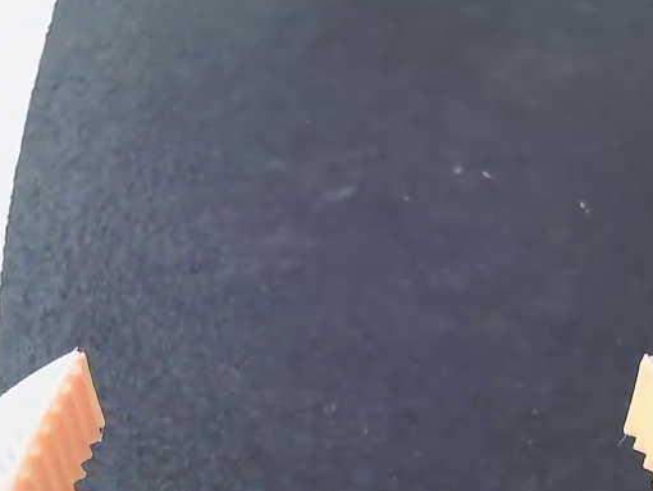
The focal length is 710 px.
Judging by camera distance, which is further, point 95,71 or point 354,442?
point 95,71

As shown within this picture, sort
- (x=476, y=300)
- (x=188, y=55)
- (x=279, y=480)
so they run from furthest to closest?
(x=188, y=55) > (x=476, y=300) > (x=279, y=480)

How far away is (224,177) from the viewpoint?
1.373 feet

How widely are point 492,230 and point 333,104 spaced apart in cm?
13.0

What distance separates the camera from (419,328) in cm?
36.2

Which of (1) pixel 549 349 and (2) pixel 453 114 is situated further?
(2) pixel 453 114

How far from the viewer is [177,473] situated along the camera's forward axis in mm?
335

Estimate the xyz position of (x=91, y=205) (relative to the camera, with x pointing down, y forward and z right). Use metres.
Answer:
(-0.025, 0.418, -0.147)

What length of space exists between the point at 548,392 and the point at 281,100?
0.243 metres

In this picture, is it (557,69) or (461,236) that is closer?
(461,236)

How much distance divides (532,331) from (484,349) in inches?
1.09

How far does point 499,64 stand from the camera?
445 mm

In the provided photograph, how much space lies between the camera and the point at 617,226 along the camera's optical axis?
0.380 metres

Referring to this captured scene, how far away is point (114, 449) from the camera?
0.343 m

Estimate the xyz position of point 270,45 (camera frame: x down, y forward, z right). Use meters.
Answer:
(-0.137, 0.469, -0.039)

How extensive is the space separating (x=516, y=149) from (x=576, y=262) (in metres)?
0.081

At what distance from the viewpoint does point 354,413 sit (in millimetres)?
344

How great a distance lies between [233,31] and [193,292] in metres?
0.203

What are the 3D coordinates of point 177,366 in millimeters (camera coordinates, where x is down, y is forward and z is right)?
(63, 363, -80)

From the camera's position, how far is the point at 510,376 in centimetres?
34.5

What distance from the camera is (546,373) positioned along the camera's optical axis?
13.55 inches

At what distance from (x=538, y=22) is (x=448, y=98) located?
102mm

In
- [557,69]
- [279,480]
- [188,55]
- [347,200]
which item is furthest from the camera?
[188,55]
